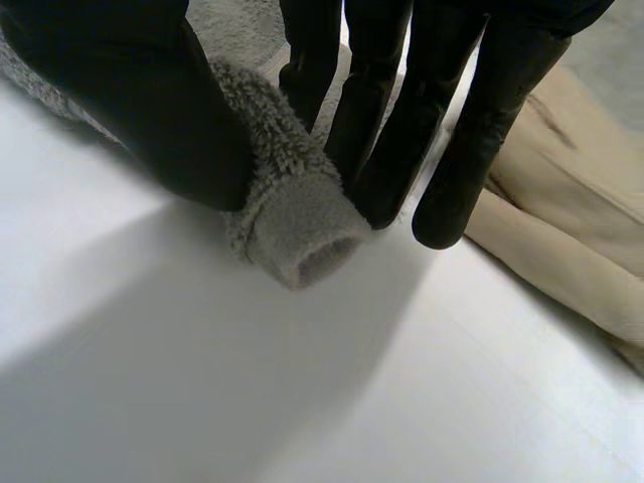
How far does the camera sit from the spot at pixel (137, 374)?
About 11.2 cm from the camera.

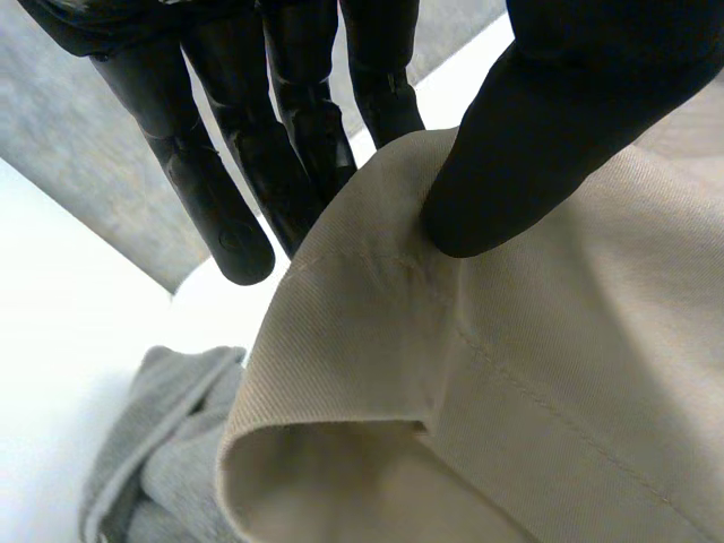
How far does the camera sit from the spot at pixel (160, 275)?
About 76.2 cm from the camera.

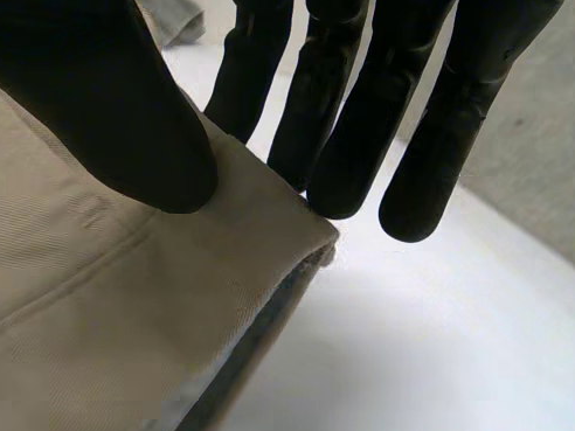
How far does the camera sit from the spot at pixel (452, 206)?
About 48.2 cm from the camera.

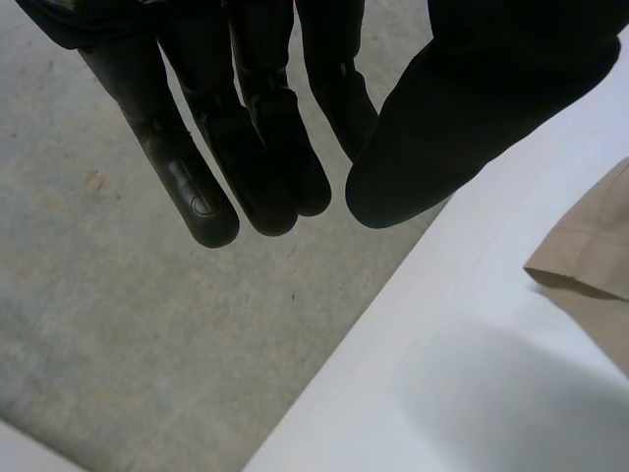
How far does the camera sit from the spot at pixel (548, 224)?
About 34.8 cm from the camera.

